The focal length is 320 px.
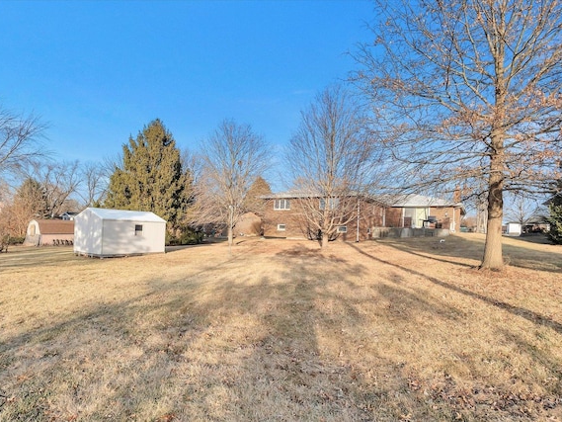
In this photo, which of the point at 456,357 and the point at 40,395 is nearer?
the point at 40,395

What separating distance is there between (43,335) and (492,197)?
10774 mm

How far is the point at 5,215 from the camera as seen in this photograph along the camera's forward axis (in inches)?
1331

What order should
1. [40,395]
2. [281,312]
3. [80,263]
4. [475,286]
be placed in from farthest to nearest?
1. [80,263]
2. [475,286]
3. [281,312]
4. [40,395]

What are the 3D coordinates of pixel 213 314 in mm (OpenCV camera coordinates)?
(-1347, 2089, 6493)

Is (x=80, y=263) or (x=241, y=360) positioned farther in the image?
(x=80, y=263)

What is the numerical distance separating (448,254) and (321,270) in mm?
7059

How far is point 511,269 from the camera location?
31.1ft

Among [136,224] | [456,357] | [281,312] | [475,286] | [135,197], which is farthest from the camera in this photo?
[135,197]

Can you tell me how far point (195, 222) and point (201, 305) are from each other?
19634mm

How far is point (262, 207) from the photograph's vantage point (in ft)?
88.2

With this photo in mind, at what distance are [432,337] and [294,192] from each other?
46.3ft

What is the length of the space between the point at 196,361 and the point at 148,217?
54.9ft

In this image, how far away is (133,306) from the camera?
7.18 m

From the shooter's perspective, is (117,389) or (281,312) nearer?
(117,389)

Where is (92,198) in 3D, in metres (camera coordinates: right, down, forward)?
(-30.85, -2.08, 53.27)

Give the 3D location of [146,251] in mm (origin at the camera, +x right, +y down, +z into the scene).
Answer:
(-7837, 2374, 18946)

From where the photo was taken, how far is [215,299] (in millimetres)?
7642

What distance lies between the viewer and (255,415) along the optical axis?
3.04 meters

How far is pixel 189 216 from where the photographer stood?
2627 cm

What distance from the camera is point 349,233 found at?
2642 cm

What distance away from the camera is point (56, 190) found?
46.9 m

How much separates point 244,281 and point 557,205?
21872 millimetres
